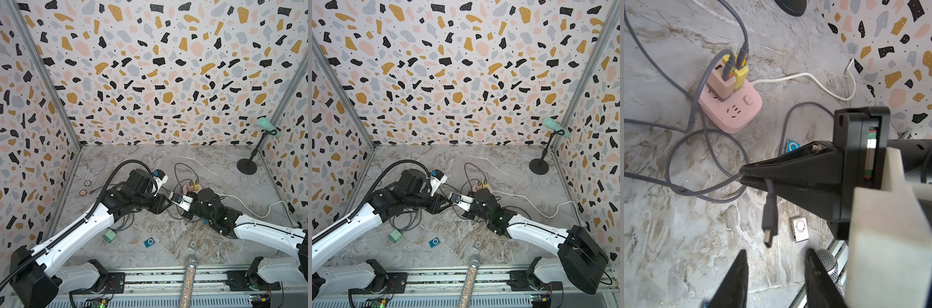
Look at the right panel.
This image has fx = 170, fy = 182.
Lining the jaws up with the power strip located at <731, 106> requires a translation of 7.8 centimeters left and 2.9 centimeters up.
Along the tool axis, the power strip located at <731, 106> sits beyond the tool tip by 25.3 centimeters.
